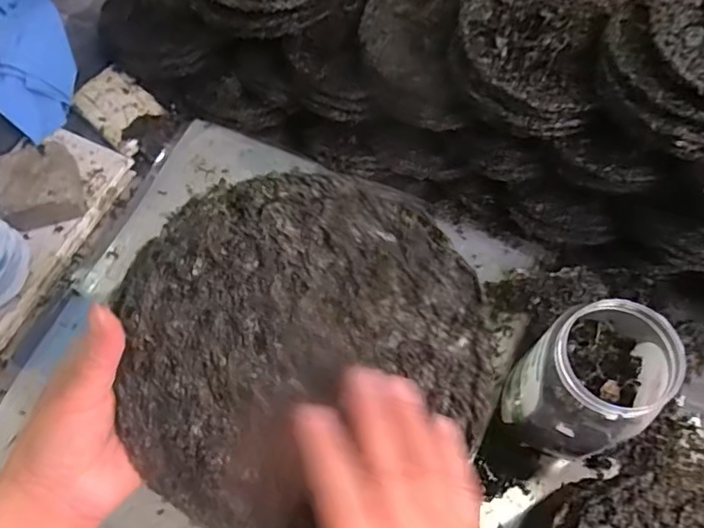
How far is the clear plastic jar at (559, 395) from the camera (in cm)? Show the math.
Edge pixels: (653, 310), (528, 446)
Actual size ≈ 19.7 cm
Size in pixels = √((653 − 528)² + (446 − 310)²) = 185 px
Focal length ≈ 550 px
Distance from the camera = focal length × actual size / size in pixels = 550 × 19.7 / 185 = 58.6 cm
